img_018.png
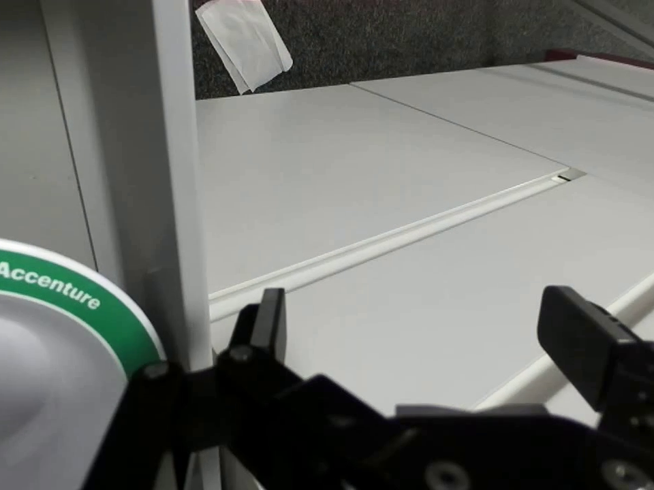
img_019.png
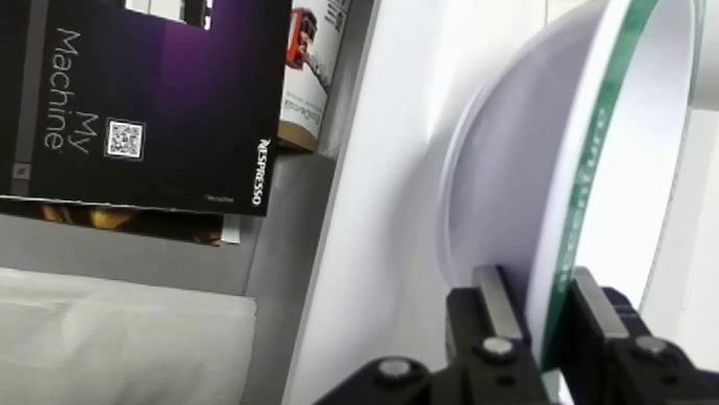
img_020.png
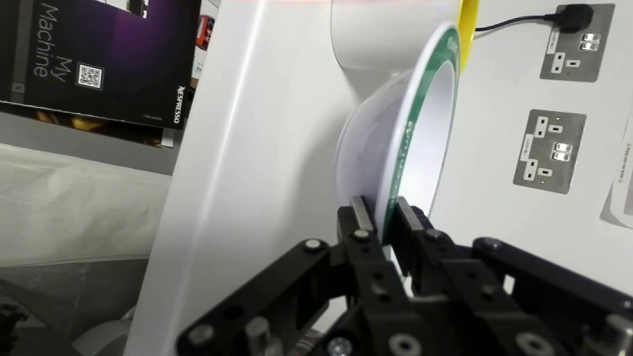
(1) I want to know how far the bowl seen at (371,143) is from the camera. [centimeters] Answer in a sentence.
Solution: Its depth is about 17.0cm.
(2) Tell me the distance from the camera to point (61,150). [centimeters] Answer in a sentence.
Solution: I'd say 29.8cm.
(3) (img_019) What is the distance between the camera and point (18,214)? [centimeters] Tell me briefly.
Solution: Roughly 34.2cm from the viewpoint.
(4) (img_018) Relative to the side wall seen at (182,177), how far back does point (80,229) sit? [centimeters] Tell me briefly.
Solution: 5.5cm farther.
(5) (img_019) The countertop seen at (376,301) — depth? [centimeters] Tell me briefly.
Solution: About 25.3cm from the camera.
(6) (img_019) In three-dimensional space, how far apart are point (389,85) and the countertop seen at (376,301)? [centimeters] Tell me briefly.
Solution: approx 8.0cm
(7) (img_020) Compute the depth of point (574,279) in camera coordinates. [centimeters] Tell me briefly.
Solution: Roughly 10.1cm.
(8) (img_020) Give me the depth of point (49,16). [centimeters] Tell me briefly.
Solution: About 26.3cm.
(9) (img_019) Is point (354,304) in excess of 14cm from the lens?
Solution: Yep.
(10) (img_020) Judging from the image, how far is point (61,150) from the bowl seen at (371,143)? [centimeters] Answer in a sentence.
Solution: It comes to 28.1cm.
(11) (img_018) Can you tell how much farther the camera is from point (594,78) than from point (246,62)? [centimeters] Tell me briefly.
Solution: 32.5cm farther.
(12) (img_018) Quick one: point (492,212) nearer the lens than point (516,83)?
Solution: Yep.
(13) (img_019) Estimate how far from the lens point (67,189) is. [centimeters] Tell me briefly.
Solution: Looks like 34.7cm.
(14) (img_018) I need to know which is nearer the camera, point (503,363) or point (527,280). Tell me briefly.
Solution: Point (503,363), by the look of it.
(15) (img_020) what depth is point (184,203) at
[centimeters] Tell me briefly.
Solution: Around 20.1cm.
